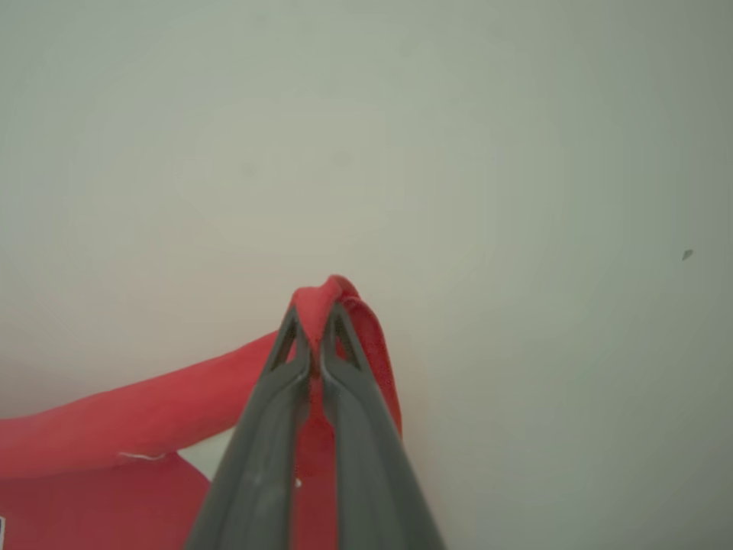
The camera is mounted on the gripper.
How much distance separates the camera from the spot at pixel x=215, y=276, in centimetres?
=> 22.0cm
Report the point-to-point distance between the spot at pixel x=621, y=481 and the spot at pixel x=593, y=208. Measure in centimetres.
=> 19.2cm
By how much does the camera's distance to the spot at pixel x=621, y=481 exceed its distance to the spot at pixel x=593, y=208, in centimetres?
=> 4.2cm
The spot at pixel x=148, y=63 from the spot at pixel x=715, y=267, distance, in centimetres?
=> 33.3cm
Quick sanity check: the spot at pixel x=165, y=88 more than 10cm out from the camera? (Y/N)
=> Y
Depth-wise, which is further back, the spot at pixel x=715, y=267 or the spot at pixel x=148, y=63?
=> The spot at pixel x=715, y=267
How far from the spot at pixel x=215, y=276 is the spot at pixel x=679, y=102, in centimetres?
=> 26.6cm
